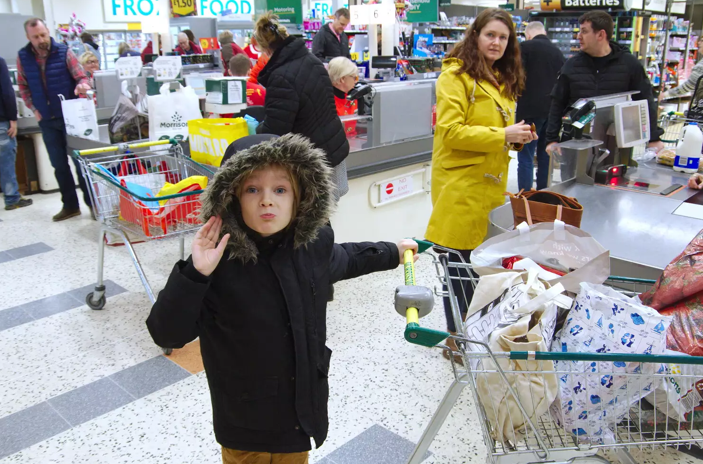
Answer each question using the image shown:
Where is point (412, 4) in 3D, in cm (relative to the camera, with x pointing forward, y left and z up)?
(869, -93, 343)

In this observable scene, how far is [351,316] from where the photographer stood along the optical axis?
3.24 meters

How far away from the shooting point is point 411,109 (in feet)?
13.4

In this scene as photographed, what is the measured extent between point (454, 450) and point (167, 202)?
173cm

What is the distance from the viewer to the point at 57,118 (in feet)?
16.0

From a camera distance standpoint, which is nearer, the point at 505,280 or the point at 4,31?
the point at 505,280

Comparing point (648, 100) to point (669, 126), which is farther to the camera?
point (669, 126)

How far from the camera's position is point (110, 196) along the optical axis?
121 inches

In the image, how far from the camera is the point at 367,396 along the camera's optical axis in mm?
2470

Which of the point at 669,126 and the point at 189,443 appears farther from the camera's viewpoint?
the point at 669,126

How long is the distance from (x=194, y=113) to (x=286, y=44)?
1.02m

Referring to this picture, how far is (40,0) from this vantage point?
21744mm

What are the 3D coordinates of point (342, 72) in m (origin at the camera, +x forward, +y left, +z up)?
(3.73, 0.06, 1.03)

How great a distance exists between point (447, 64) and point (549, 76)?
3.09 metres

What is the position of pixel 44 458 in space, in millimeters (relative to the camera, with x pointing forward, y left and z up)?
(2140, 1129, -833)

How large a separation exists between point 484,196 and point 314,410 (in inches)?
59.0

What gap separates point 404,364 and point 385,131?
179 centimetres

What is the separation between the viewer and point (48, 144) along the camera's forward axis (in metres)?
4.96

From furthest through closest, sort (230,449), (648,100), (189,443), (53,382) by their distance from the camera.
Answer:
(648,100)
(53,382)
(189,443)
(230,449)

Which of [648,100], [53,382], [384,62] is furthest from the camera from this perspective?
[384,62]

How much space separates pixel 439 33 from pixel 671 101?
4860mm

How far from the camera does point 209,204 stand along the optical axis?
1.26 meters

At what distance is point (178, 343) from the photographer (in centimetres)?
128
